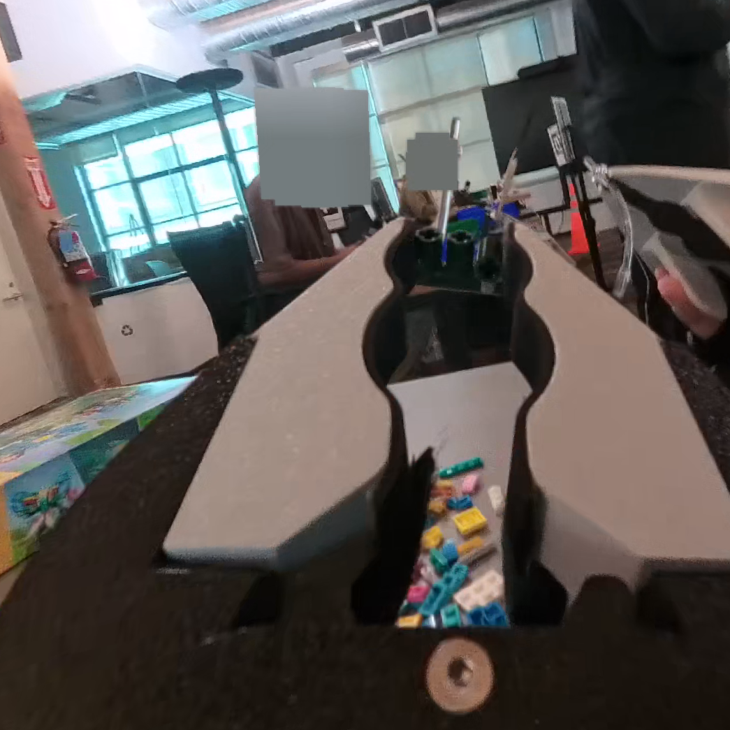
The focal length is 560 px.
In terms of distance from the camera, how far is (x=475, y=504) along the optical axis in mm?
358

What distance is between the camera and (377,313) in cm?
10.1

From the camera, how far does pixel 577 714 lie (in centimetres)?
5.0

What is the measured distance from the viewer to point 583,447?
74mm

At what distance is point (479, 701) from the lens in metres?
0.053

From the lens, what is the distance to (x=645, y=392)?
0.080 meters

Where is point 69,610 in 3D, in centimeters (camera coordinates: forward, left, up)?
(6.8, 2.9, -2.4)

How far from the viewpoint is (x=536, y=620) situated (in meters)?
0.243

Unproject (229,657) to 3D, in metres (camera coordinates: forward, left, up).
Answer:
(0.058, 0.011, -0.025)

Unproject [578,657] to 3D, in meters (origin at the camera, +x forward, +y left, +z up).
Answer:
(0.053, -0.020, -0.026)

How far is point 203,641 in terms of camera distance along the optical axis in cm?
6.3

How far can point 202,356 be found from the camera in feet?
15.638
